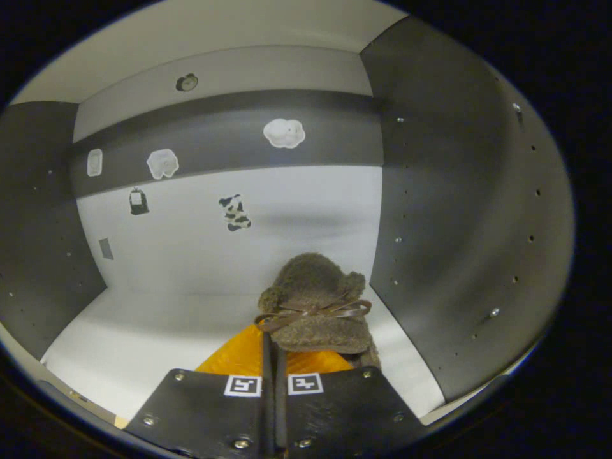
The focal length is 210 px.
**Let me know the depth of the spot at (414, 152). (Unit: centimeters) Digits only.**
18.5

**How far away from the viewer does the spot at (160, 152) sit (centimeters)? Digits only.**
19.7

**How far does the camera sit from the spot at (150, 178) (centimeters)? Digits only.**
20.5

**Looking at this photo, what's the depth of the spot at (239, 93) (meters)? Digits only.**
0.191

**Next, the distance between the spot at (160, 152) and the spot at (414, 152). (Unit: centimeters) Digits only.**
29.9

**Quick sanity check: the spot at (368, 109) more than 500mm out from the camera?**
No

